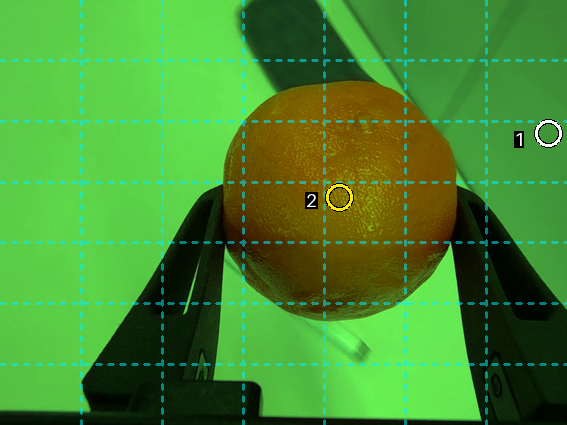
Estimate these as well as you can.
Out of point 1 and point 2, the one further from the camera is point 1.
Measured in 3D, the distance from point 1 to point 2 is 11 in.
